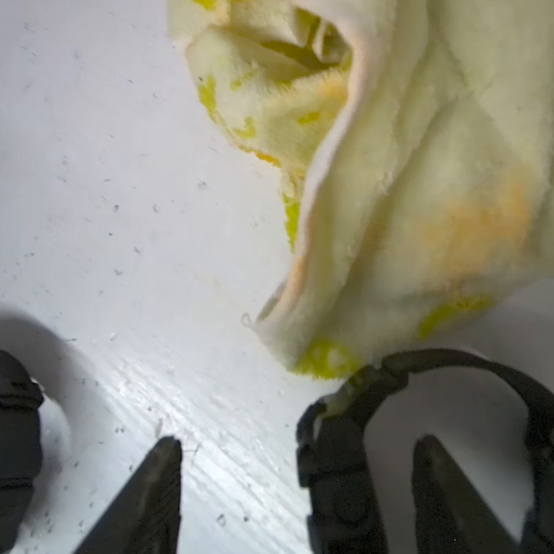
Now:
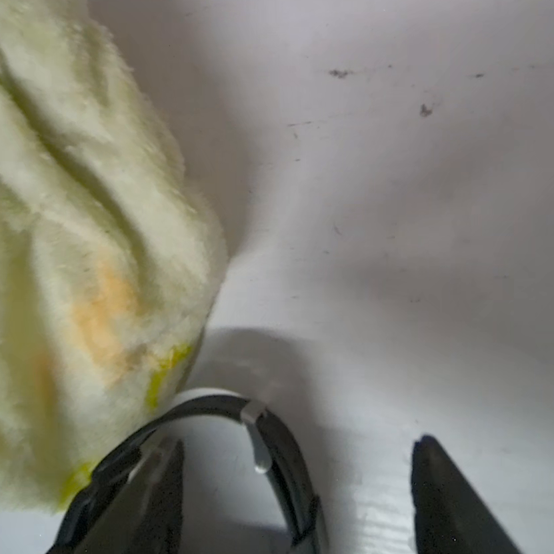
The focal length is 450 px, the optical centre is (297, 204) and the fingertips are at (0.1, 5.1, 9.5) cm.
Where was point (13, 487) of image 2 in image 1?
[299, 329]
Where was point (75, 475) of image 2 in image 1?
[325, 349]
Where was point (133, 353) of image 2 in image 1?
[468, 279]
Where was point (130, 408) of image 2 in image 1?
[396, 321]
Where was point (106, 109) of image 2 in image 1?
out of view
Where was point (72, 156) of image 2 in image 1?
out of view
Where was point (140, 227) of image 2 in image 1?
out of view
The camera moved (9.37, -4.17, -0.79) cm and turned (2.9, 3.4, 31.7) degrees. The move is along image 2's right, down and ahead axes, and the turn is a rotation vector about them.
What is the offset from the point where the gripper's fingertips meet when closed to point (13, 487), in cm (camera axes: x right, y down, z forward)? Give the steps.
In image 1: (299, 329)
Lens distortion: small
Corrected for the turn = (299, 329) rotated by (-2.9, -3.4, -31.7) degrees = (346, 340)
Shift in x = 346 − 13 = 333 px
Pixels from centre = 346 − 297 = 49 px
Depth = (focal length × move right − pixels from centre × move ahead) / shift = (450 × 9.37 − 49 × (-0.79)) / 333 = (4216.5 − (-38.71)) / 333 = 4255.21 / 333 = 12.8 cm
Right of the camera ≈ -8.1 cm
Down from the camera ≈ 7.5 cm
Offset = (right, down, depth) − fingertips = (-8.1, 7.5, 12.8) − (0.1, 5.1, 9.5) = (-8.2, 2.4, 3.3) cm
If I closed now, would that point be between the fingertips? no
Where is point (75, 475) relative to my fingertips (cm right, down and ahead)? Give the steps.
In image 1: (325, 349)
Lens distortion: small
Corrected for the turn = (325, 349) rotated by (-2.9, -3.4, -31.7) degrees = (379, 343)
Shift in x = 379 − 75 = 304 px
Pixels from centre = 379 − 297 = 82 px
Depth = (focal length × move right − pixels from centre × move ahead) / shift = (450 × 9.37 − 82 × (-0.79)) / 304 = (4216.5 − (-64.78)) / 304 = 4281.28 / 304 = 14.1 cm
Right of the camera ≈ -7.0 cm
Down from the camera ≈ 7.9 cm
Offset = (right, down, depth) − fingertips = (-7.0, 7.9, 14.1) − (0.1, 5.1, 9.5) = (-7.1, 2.8, 4.6) cm
If I closed now, would that point be between the fingertips? no
